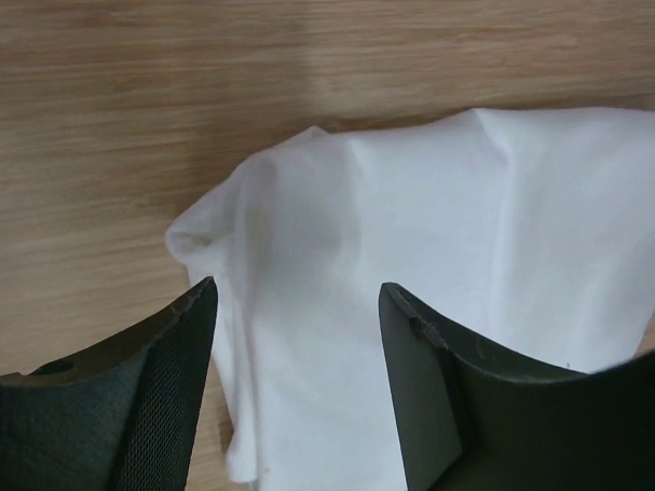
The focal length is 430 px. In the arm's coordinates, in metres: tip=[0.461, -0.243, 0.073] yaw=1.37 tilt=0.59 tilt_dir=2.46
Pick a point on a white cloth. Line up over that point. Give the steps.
White cloth: at (512, 218)
Spot straight below the gripper: (284, 260)
Gap right in the picture ~ 0.119 m
Gap up in the picture ~ 0.004 m
Picture right, in the arm's axes = (cos(yaw), sin(yaw)) = (cos(1.37), sin(1.37)) = (0.199, 0.980)
Picture up, in the arm's axes = (-sin(yaw), cos(yaw)) = (-0.980, 0.199)
Move = gap right * picture right + gap up * picture up = 0.119 * (0.199, 0.980) + 0.004 * (-0.980, 0.199) = (0.020, 0.117) m
New position = tip + move = (0.461, -0.243) + (0.020, 0.117) = (0.481, -0.126) m
Length of the move = sqrt(0.020**2 + 0.117**2) = 0.119 m
Lined up before the move (within 0.02 m)? 0.119 >= 0.02, so no
